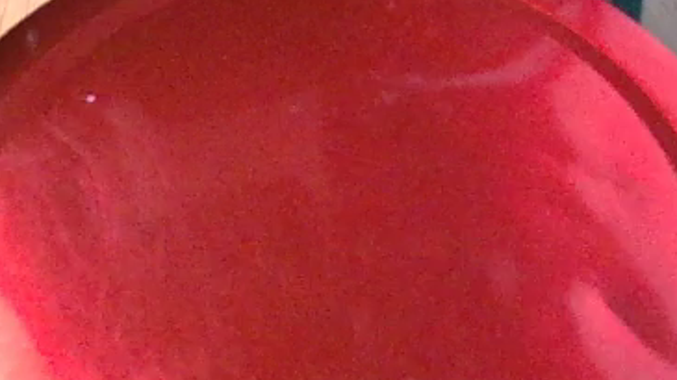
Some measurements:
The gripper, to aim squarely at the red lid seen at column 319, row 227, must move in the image up.
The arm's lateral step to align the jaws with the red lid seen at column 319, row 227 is 0.1 cm to the left.
